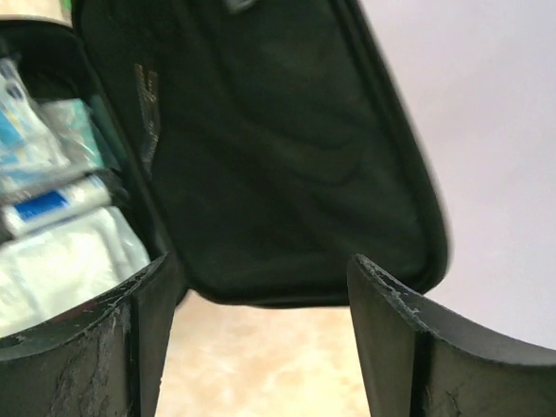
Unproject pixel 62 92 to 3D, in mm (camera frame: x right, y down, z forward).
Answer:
(-200, -108, 375)

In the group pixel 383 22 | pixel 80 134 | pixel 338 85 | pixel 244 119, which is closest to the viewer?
pixel 338 85

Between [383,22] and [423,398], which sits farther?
[383,22]

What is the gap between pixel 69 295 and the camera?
0.332 metres

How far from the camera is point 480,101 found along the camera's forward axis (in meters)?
0.510

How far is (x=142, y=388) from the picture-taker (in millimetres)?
106

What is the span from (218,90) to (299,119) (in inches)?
2.05

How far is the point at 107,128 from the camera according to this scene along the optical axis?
1.211 ft

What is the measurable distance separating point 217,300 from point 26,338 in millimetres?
240

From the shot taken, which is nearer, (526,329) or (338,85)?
(338,85)

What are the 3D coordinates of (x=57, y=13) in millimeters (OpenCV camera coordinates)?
(-212, -187, 385)

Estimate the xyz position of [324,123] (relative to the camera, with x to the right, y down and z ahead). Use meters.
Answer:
(0.023, -0.041, 0.197)

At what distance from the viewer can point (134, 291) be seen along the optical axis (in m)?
0.102

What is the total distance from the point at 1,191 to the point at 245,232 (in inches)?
8.27

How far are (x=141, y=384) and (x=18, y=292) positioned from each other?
0.270m

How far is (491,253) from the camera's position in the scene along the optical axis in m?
0.546

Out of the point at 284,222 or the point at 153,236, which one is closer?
the point at 284,222

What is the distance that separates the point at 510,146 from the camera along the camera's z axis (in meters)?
0.497

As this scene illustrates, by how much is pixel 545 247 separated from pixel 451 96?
8.66 inches

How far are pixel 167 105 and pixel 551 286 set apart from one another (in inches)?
19.42

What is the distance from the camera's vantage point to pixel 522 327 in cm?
53.6

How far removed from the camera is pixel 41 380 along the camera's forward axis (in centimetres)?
5.9

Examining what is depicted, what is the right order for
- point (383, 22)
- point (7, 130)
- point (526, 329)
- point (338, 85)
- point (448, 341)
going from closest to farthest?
point (448, 341)
point (338, 85)
point (7, 130)
point (526, 329)
point (383, 22)
